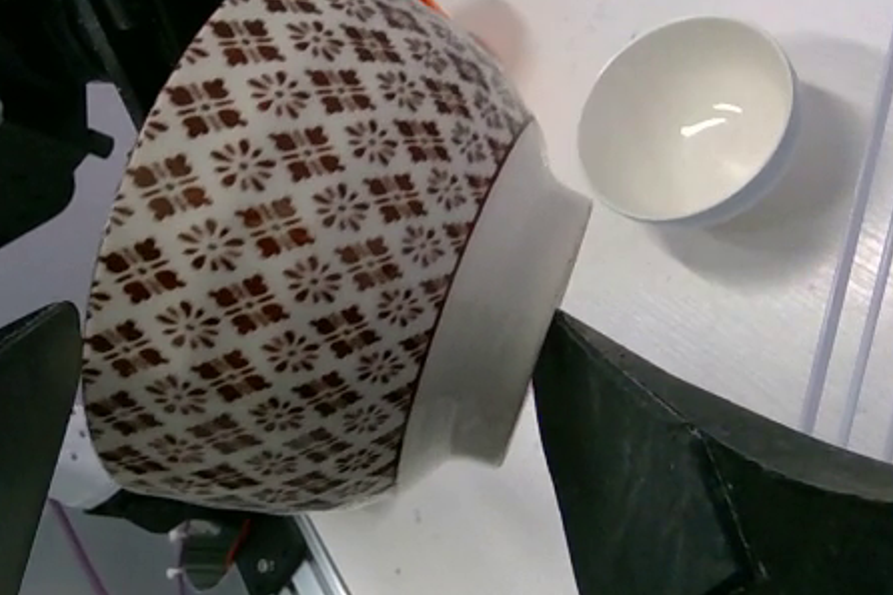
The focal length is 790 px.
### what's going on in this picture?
a gripper with dark fingers is holding a brown-and-white patterned bowl on its side above a white surface, with a small plain white bowl nearby.

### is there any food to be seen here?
no, none in view

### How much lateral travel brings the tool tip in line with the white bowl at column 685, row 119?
About 21.1 centimetres to the right.

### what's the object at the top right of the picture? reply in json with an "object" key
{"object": "small white bowl"}

